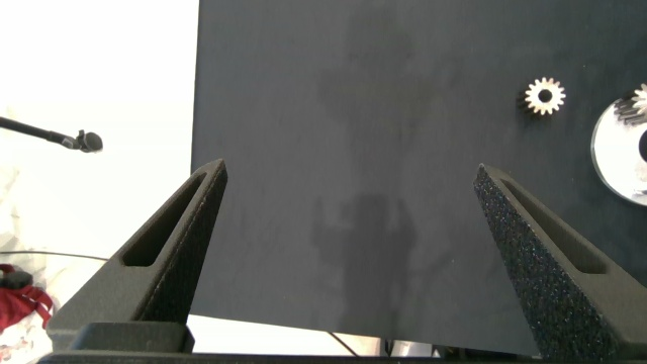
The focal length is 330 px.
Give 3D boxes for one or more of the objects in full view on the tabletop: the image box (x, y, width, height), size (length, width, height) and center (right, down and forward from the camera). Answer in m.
1. small metal gear: [525, 77, 41, 38]; [0.040, 0.039, 0.026]; [0.254, -0.097, 0.382] m

